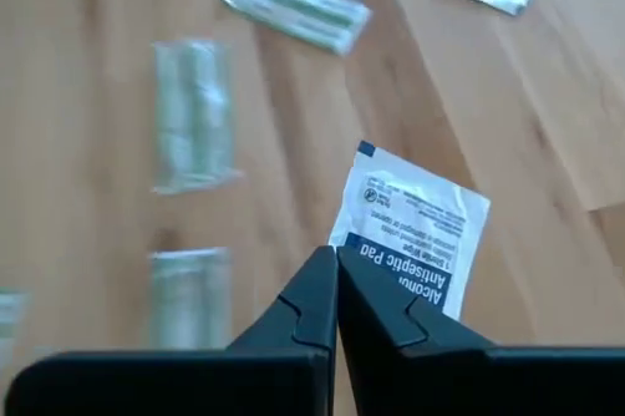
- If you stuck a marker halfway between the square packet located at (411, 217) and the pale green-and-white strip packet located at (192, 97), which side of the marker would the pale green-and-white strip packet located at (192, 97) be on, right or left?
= left
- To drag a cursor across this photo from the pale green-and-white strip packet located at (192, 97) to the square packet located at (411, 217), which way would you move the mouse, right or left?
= right
